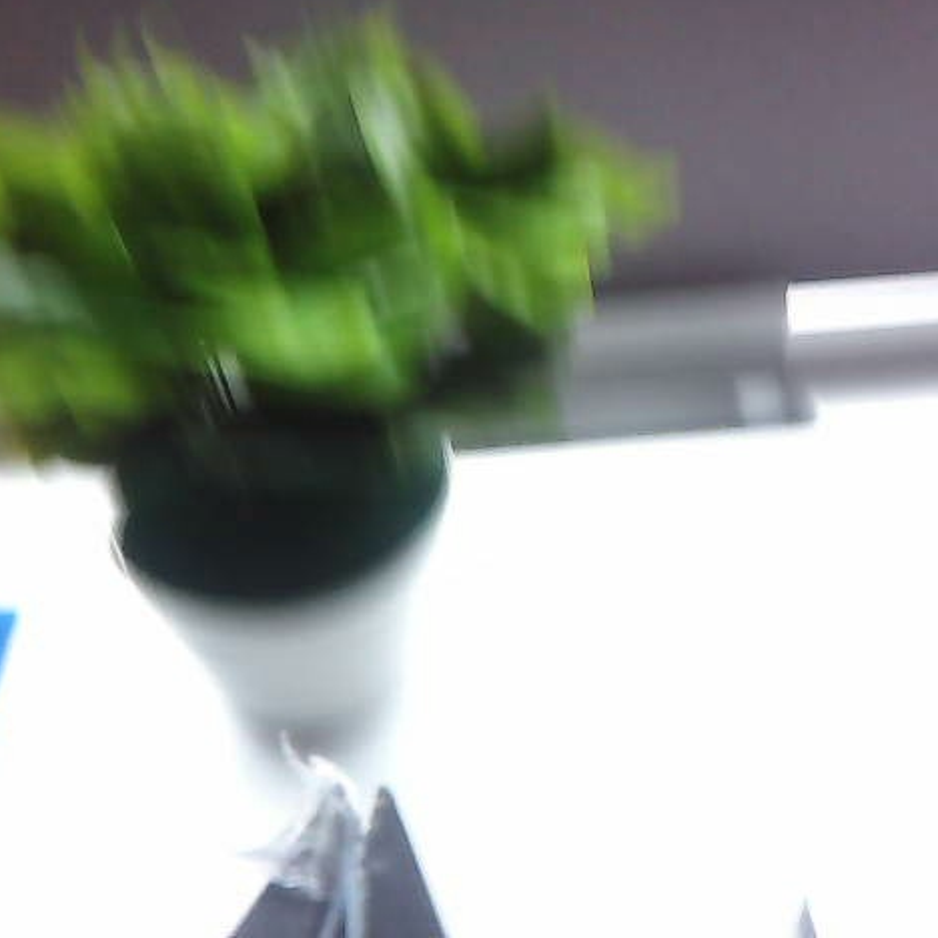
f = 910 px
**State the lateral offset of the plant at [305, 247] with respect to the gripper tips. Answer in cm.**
Maybe 3.5 centimetres left.

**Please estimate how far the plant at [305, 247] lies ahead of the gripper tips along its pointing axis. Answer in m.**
0.208 metres in the pointing direction.

